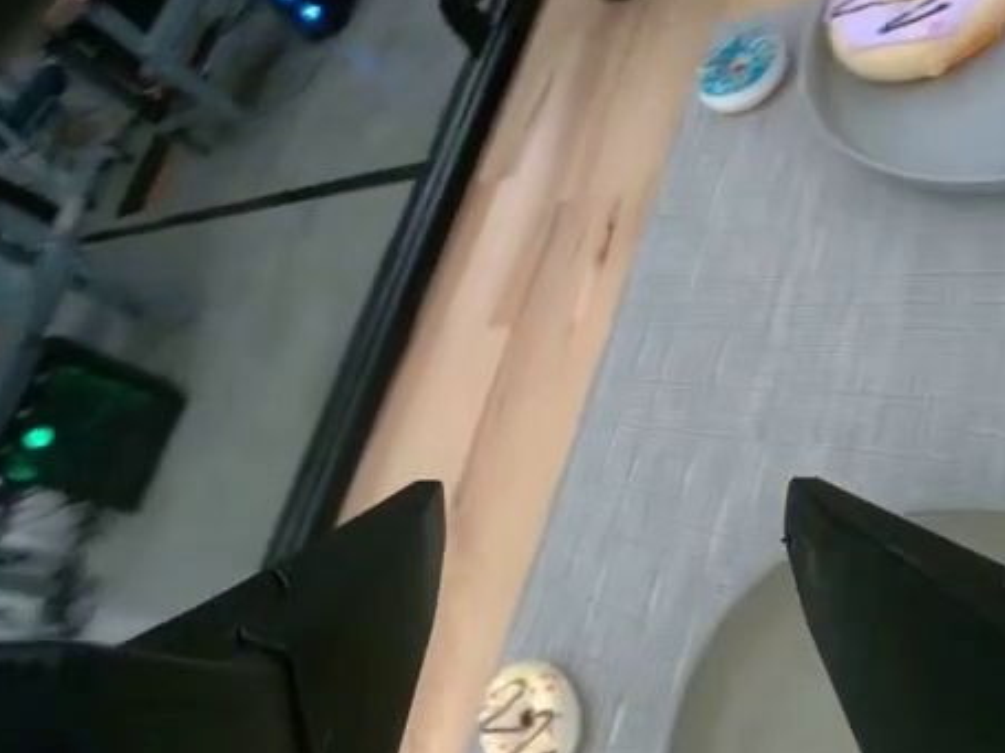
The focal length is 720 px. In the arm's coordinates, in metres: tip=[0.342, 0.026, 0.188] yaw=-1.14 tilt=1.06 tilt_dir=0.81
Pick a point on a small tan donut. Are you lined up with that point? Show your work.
Small tan donut: pixel (906, 38)
Spot straight below the gripper: (899, 714)
Gap right in the image ≈ 0.081 m
Gap up in the image ≈ 0.255 m
Image right, in the arm's axes = (cos(yaw), sin(yaw)) = (cos(-1.14), sin(-1.14)) = (0.418, -0.909)
Image up, in the arm's axes = (-sin(yaw), cos(yaw)) = (0.909, 0.418)
Move = gap right · image right + gap up · image up = 0.081 · (0.418, -0.909) + 0.255 · (0.909, 0.418) = (0.266, 0.033) m
New position = tip + move = (0.342, 0.026) + (0.266, 0.033) = (0.608, 0.059) m
Length of the move = √(0.266² + 0.033²) = 0.268 m
Lined up (within 0.02 m)? 0.268 ≥ 0.02, so no
